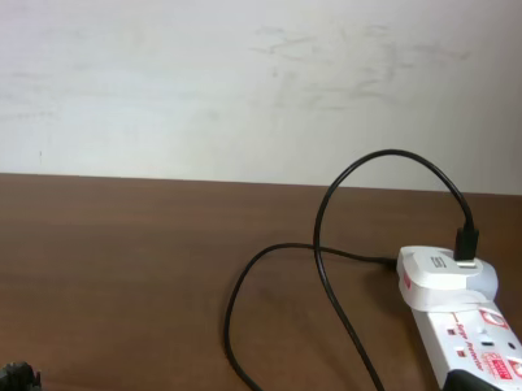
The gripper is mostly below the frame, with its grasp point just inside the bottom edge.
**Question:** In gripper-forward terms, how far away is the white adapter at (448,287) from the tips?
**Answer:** roughly 21.1 centimetres

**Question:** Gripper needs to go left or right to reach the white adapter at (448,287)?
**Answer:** right

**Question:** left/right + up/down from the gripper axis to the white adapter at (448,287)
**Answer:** 16.1 centimetres to the right, 10.4 centimetres down

